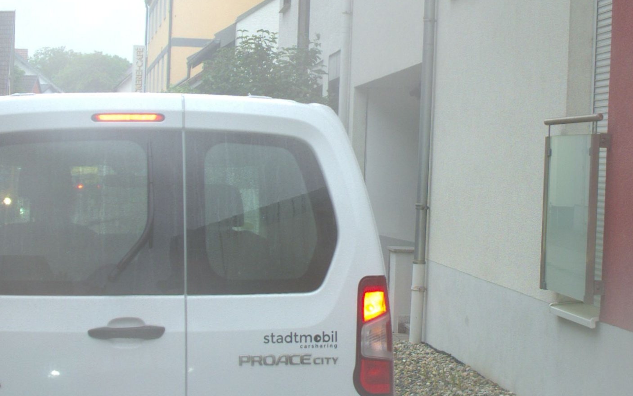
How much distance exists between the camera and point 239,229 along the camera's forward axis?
5.01 m

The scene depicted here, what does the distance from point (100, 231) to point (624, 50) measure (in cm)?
446

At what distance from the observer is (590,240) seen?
901 centimetres

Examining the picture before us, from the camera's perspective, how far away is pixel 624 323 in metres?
8.36

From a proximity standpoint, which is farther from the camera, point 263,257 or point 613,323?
point 613,323

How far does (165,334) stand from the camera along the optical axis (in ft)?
16.2

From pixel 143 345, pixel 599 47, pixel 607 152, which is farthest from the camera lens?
pixel 599 47

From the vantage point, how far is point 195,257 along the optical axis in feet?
16.3

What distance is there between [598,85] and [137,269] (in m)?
5.09

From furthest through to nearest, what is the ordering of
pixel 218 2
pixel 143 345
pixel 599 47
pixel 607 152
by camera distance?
pixel 218 2
pixel 599 47
pixel 607 152
pixel 143 345

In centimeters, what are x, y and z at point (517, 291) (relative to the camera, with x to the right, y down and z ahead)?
(141, 65, 1085)

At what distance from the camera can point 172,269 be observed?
495 centimetres

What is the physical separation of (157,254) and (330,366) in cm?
67

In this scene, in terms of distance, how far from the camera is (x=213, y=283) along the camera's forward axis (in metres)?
5.01

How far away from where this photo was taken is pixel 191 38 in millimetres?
54048

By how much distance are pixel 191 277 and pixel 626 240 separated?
402 centimetres

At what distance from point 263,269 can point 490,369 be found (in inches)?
273

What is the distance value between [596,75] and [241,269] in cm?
494

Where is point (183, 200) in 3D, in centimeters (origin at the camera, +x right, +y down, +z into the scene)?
(-43, 1, 501)

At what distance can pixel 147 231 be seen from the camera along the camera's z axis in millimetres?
5023

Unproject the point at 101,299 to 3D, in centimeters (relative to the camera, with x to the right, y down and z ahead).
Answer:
(-70, 33, 501)

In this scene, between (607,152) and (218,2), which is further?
(218,2)

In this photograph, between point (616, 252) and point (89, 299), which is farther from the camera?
point (616, 252)
